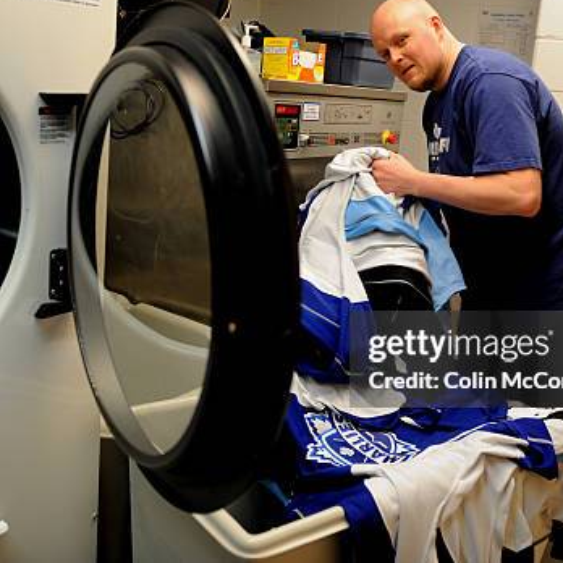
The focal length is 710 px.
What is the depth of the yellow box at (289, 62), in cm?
260.7
